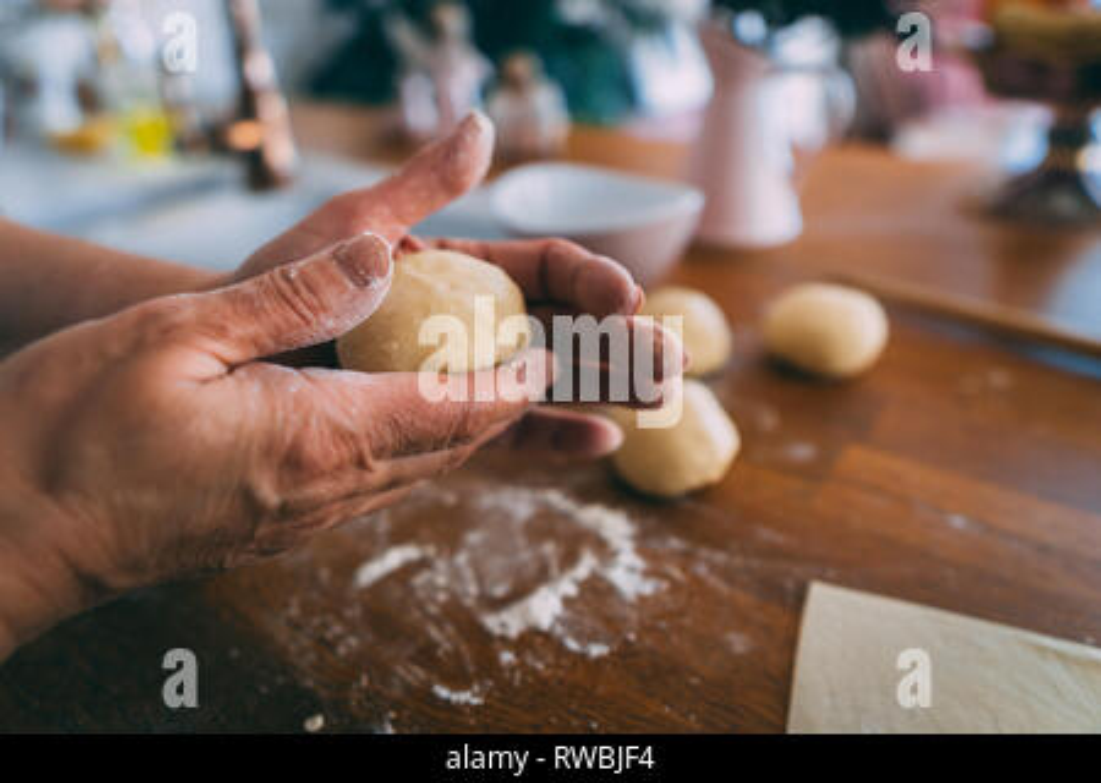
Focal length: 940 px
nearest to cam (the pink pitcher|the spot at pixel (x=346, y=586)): The spot at pixel (x=346, y=586)
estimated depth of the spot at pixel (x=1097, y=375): 674 millimeters
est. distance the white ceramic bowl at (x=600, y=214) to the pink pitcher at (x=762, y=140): 189 millimeters
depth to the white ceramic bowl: 775 millimeters
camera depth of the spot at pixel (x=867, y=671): 460 millimeters
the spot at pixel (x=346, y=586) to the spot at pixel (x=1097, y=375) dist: 543 millimeters
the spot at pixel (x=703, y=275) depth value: 841 millimeters
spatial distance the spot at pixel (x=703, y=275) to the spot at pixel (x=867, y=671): 451 millimeters
